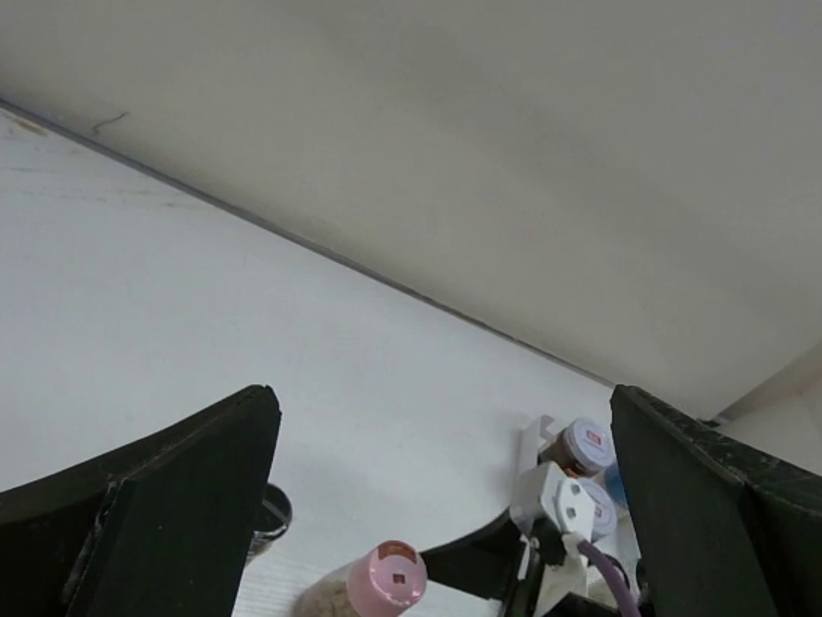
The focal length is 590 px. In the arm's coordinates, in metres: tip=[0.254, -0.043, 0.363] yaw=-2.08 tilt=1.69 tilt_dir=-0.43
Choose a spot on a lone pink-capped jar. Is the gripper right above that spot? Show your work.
Lone pink-capped jar: at (365, 599)
Where the gripper would land: below the image
Gap right in the image ≈ 0.105 m
Gap up in the image ≈ 0.067 m
Image right, in the arm's axes = (cos(yaw), sin(yaw)) = (cos(-2.08), sin(-2.08)) = (-0.487, -0.873)
Image up, in the arm's axes = (-sin(yaw), cos(yaw)) = (0.873, -0.487)
Move = gap right × image right + gap up × image up = 0.105 × (-0.487, -0.873) + 0.067 × (0.873, -0.487) = (0.007, -0.124) m
Goal = tip + move = (0.254, -0.043) + (0.007, -0.124) = (0.261, -0.167) m
Distance to move = √(0.007² + (-0.124)²) = 0.124 m
Lined up (within 0.02 m)? 0.124 ≥ 0.02, so no
